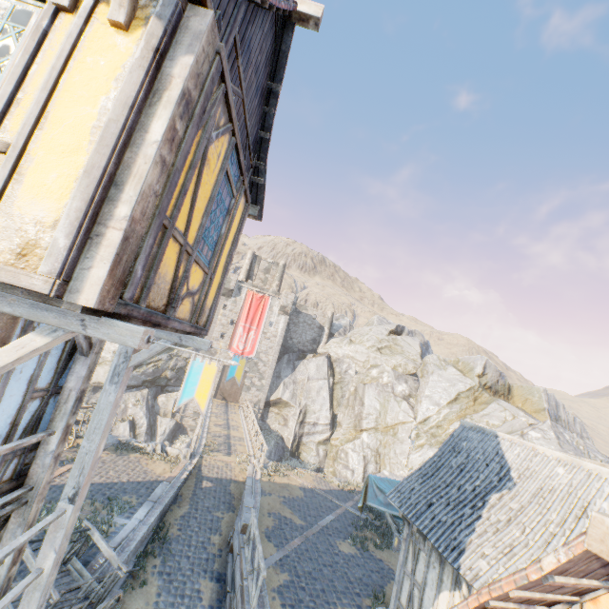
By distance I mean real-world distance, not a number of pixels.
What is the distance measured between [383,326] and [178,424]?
29.9 meters

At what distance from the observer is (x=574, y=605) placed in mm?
3389

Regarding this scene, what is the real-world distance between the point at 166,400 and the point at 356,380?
73.9 ft

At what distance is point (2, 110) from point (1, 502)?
5.01 metres

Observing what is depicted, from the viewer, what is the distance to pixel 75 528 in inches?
372

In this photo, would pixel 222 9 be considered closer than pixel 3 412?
Yes

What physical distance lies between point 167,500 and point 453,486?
1095cm

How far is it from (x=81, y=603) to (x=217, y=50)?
35.7ft

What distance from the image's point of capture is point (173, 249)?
3545 millimetres

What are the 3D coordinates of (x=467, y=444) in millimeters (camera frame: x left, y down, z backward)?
(-5493, 4725, -10250)

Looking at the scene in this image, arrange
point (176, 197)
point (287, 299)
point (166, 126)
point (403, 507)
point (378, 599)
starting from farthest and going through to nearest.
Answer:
point (287, 299) → point (378, 599) → point (403, 507) → point (176, 197) → point (166, 126)

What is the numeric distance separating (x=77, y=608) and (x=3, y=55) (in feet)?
32.9

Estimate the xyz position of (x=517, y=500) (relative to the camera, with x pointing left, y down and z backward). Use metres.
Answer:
(-5.41, 5.00, -7.75)

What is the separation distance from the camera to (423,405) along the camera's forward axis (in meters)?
30.7

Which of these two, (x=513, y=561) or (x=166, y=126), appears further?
(x=513, y=561)

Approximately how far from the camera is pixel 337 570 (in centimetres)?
1123

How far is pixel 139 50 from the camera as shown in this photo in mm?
2648

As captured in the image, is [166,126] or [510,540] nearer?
[166,126]

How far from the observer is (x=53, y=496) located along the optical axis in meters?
11.0

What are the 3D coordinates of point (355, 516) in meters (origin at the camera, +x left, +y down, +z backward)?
(-2.67, 11.10, -15.97)

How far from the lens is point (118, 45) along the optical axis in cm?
268

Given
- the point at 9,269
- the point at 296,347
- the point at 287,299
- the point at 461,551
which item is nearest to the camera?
the point at 9,269

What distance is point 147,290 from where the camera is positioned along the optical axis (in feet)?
10.2
